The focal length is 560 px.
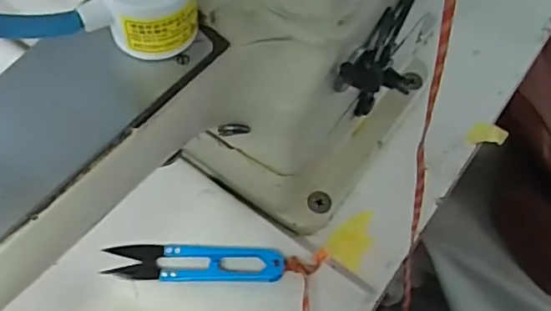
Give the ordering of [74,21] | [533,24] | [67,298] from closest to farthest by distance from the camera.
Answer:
[74,21] < [67,298] < [533,24]

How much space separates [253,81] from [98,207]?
87mm

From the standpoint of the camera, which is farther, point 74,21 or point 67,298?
point 67,298

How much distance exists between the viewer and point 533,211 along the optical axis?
536 millimetres

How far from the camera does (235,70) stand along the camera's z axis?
0.806 ft

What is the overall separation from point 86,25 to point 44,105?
0.116 feet

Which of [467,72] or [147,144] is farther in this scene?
[467,72]

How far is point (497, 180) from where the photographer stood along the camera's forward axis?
1.854 ft

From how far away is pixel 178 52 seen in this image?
23.0cm

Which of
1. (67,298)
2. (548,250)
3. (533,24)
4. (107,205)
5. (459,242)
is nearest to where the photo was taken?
(107,205)

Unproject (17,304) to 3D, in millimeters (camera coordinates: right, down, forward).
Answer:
(-142, 82, 310)

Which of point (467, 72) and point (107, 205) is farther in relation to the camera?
point (467, 72)

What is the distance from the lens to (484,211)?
57.2 centimetres

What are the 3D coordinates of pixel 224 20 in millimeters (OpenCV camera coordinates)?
(-22, -59, 245)

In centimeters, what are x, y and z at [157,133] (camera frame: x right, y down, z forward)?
(-4.8, -0.9, 23.0)

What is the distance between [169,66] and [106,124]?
1.40 inches

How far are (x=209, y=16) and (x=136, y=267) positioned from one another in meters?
0.158

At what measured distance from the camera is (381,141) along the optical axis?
1.261 ft

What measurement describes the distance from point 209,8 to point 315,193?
0.161 metres

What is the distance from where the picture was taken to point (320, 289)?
32.0 centimetres

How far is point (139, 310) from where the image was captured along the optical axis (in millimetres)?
315

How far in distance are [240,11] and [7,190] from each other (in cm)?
11.9

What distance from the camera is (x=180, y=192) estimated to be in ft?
1.117
